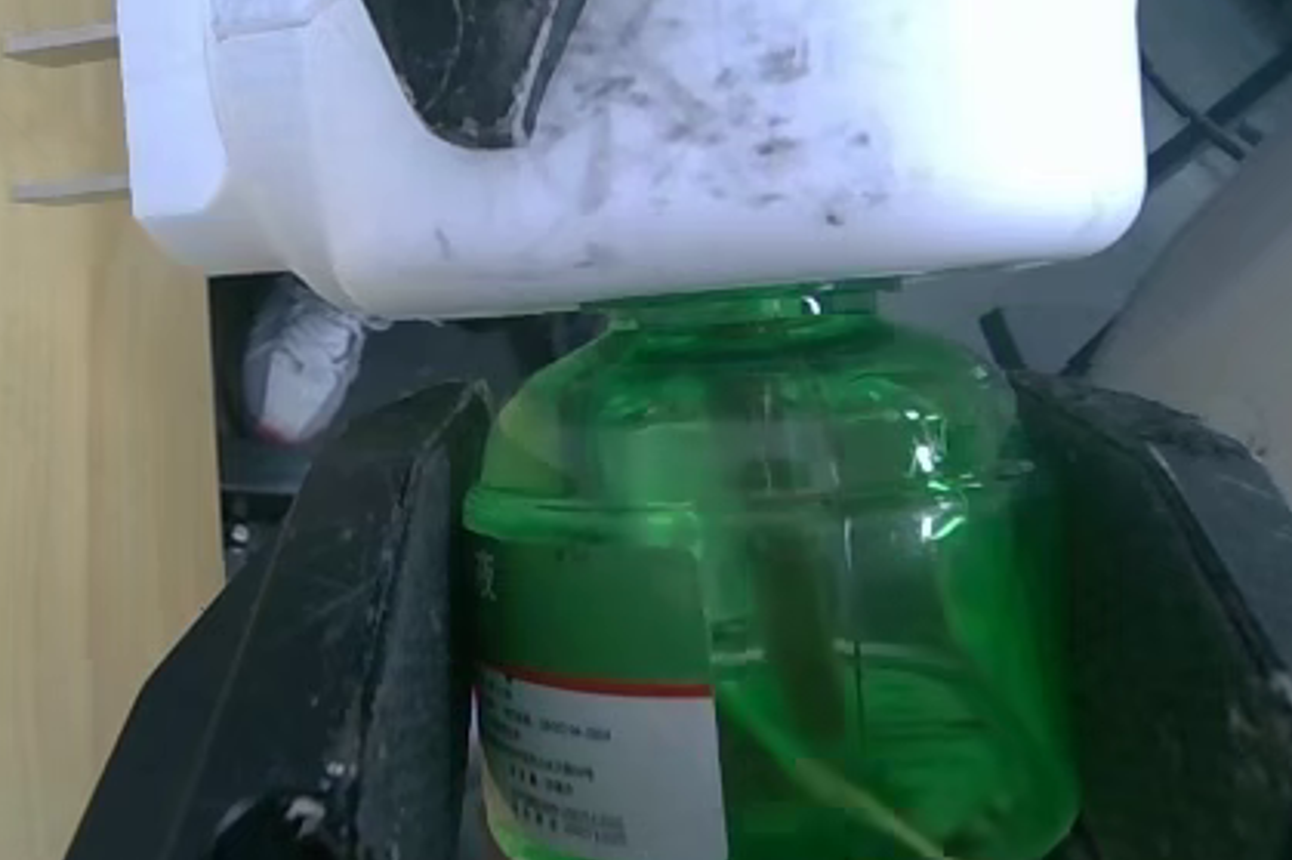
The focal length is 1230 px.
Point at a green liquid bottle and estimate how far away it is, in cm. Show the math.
Pixel: (757, 636)
Edges: (475, 643), (1043, 584)
Apparent size = sqrt((1043 - 475)**2 + (643 - 584)**2) = 571 px
Physical size ~ 3.6 cm
Distance from the camera = focal length * physical size / apparent size = 1230 * 3.6 / 571 = 7.8 cm
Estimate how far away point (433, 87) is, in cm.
6.7
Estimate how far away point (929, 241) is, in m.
0.072
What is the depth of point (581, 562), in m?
0.073
